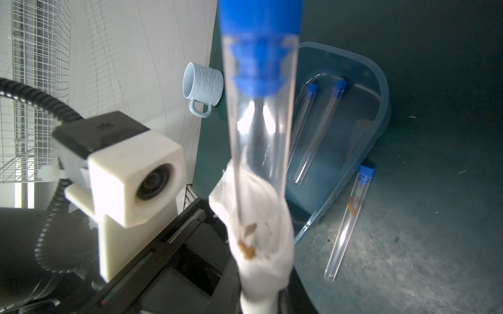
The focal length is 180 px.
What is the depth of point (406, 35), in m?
0.200
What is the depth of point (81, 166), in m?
0.076
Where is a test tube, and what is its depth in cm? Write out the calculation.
Position in the image: (365, 172)
Endpoints: (329, 282), (367, 167)
Size in pixels = sqrt((367 - 329)^2 + (282 - 167)^2) = 121 px
Physical size: about 15.9 cm
Distance from the camera = focal length * physical size / size in pixels = 180 * 15.9 / 121 = 23.7 cm
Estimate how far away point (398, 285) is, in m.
0.191
